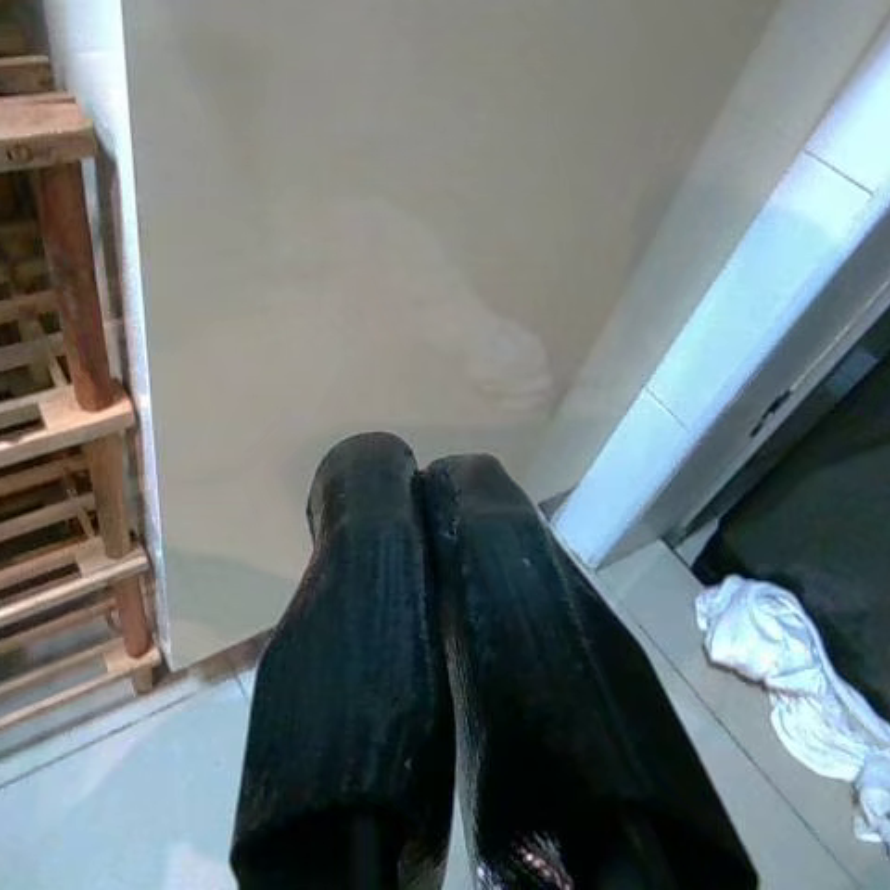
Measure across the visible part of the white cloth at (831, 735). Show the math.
True span: about 11.9 cm
Edges: (799, 763), (869, 704)
Span in pixels = sqrt((869 - 799)^2 + (763 - 704)^2) = 92 px
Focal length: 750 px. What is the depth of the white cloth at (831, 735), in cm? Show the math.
Distance = focal length * true span / span in pixels = 750 * 11.9 / 92 = 97.0 cm
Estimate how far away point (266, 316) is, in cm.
44.3
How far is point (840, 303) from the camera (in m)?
0.721
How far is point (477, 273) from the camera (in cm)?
52.2
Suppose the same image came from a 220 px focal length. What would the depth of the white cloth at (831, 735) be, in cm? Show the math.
Distance = focal length * true span / span in pixels = 220 * 11.9 / 92 = 28.5 cm
